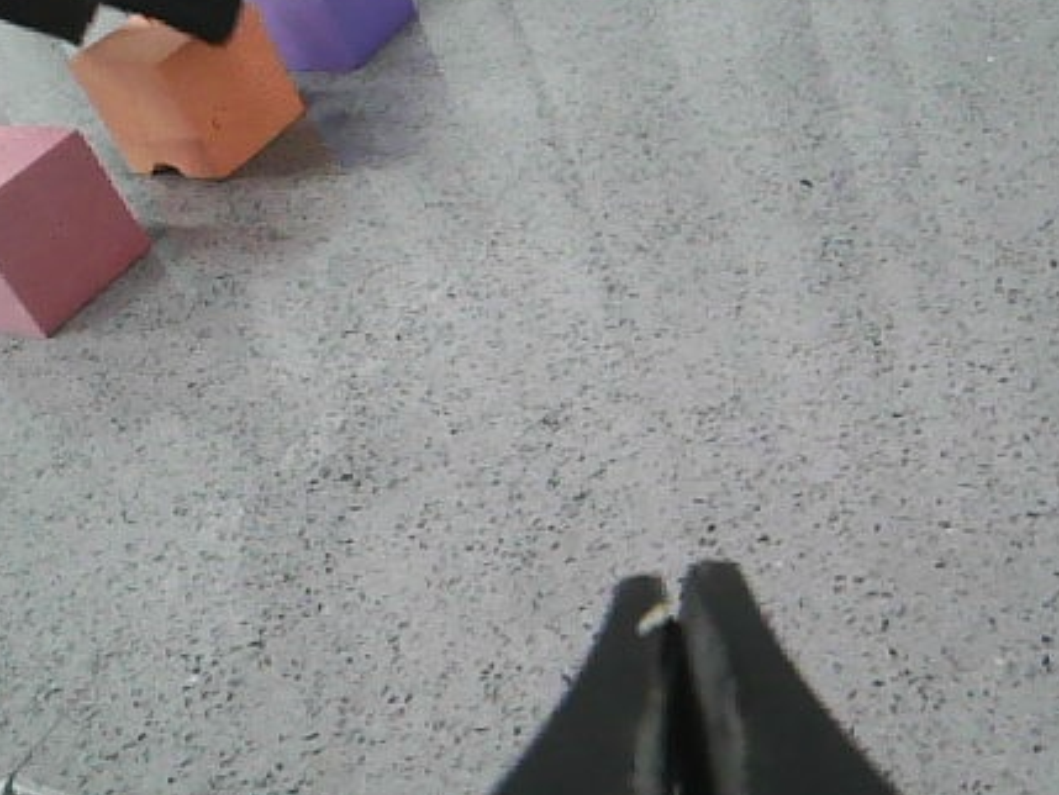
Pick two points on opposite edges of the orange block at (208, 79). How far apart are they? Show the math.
Real size: about 8.0 cm
Edges: (114, 136), (271, 42)
Size in the image = sqrt((271 - 114)^2 + (136 - 42)^2) = 183 px
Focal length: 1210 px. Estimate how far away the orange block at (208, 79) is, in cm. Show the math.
Distance = focal length * real size / size in the image = 1210 * 8.0 / 183 = 52.9 cm
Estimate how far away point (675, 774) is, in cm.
9.2
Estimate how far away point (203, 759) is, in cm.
29.7
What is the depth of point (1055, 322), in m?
0.34
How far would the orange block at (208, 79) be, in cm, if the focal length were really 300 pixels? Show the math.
Distance = focal length * real size / size in the image = 300 * 8.0 / 183 = 13.1 cm
